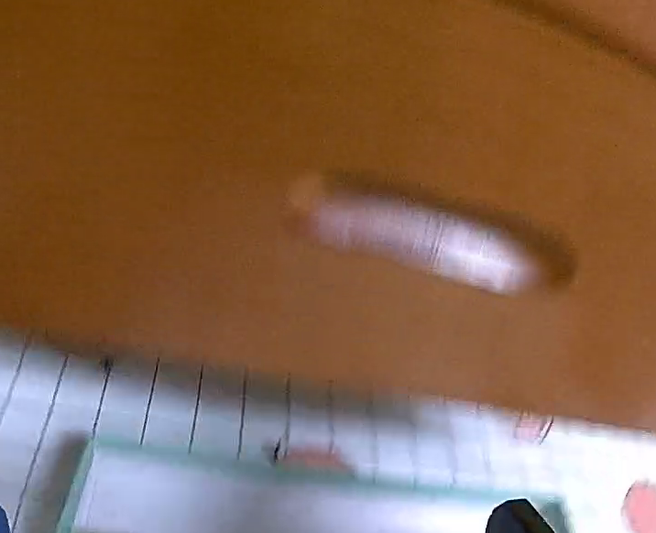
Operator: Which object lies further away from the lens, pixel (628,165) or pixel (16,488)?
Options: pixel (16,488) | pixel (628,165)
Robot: pixel (16,488)
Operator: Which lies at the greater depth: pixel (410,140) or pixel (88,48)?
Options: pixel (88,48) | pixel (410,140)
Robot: pixel (410,140)
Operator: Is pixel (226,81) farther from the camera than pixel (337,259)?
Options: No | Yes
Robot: No
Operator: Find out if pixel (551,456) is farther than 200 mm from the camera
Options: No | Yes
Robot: Yes
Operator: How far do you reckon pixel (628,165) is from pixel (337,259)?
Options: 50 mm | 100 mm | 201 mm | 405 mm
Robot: 100 mm
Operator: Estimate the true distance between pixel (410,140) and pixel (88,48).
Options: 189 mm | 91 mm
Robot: 91 mm
